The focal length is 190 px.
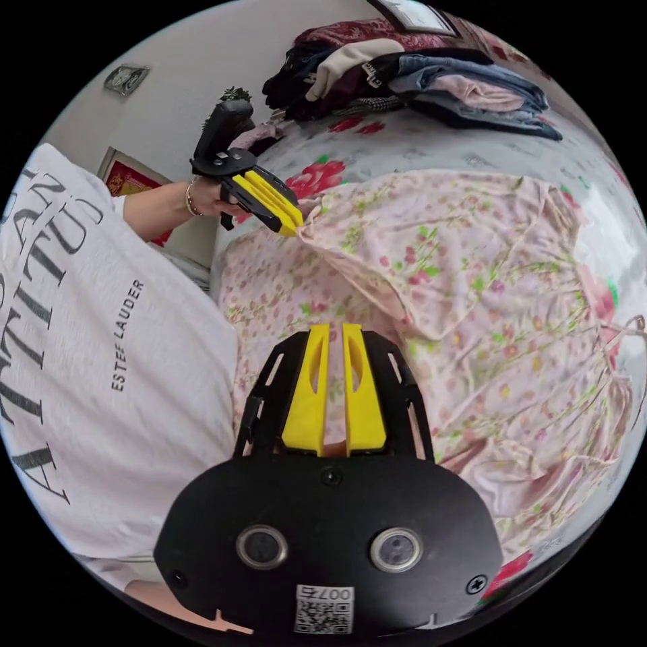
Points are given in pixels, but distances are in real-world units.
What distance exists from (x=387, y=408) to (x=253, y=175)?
0.840 ft

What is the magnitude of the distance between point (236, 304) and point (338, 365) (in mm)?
215

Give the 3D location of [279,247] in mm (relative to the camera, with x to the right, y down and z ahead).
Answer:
(-76, -139, 291)

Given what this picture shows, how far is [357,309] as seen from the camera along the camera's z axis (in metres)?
0.20

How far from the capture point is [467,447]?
0.12 m

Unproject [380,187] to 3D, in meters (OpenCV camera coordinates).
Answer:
(0.083, -0.216, 0.230)

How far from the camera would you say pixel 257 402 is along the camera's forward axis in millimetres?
72

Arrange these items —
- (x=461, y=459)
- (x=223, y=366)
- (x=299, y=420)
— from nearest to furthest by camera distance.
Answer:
(x=299, y=420) < (x=461, y=459) < (x=223, y=366)

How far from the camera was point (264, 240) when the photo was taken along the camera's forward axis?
31.7 cm

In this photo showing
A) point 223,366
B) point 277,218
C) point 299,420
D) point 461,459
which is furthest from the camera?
point 223,366

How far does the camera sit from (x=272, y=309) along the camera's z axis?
0.852ft

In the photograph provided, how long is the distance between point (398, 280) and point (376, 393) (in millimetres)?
148

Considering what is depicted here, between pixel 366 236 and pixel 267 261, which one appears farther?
pixel 267 261

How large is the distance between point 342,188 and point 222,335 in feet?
0.98

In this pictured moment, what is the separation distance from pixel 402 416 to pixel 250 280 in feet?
1.02

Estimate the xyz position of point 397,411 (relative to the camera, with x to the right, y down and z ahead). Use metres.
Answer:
(0.028, 0.031, 0.067)

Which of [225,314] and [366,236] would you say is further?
[225,314]

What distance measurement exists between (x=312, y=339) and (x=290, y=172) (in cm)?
50.6

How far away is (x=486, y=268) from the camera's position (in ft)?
0.47

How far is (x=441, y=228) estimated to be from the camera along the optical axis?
17.5cm

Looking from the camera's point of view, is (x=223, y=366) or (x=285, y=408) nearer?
(x=285, y=408)

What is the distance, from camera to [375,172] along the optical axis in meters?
0.24

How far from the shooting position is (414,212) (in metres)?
0.20
